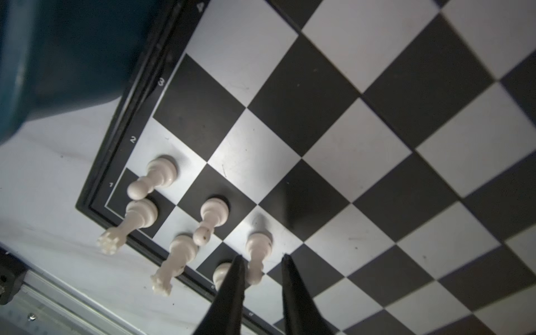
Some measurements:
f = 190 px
Compute the offset of the white chessmen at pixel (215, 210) from the fingertips (where they meet when closed) in the camera frame, x forward, y left, z up, in inches. [0.4, 1.0, 0.9]
Position of the tiny white plastic chessman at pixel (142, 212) w.r.t. the fingertips, camera axes x forward, y left, z up, in inches. [0.6, 2.7, 0.8]
Express the pawn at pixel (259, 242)'s location in a fingertip-centered frame whose axes match the camera (x forward, y left, z up). Units: inches. [0.6, 0.0, 0.2]
